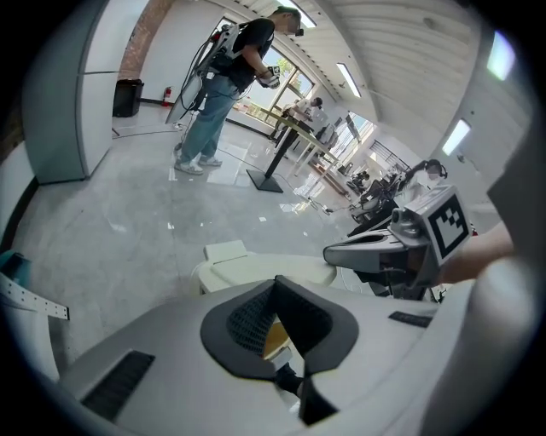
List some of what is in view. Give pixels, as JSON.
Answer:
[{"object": "standing person", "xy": [231, 77]}, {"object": "lid", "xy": [256, 269]}]

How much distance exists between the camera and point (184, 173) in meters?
0.916

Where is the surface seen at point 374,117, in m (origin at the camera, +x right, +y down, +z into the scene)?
(3.142, -3.106, 2.842)

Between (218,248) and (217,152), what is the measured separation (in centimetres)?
156.4

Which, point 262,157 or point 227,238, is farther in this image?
point 262,157

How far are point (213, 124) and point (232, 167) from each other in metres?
0.617

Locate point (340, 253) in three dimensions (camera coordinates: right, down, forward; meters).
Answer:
(0.080, 0.045, 0.142)

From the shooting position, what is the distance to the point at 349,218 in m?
2.526

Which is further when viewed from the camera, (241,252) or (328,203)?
(328,203)

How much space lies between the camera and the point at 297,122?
106.3 cm

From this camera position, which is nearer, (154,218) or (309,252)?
(154,218)

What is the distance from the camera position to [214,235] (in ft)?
2.398

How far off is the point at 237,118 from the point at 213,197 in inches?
131.14

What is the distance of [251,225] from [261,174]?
84.9cm

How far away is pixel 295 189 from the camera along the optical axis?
1895 mm

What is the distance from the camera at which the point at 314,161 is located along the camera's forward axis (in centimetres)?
456.9

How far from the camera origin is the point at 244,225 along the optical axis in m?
0.914

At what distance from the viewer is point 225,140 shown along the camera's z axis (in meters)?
1.869
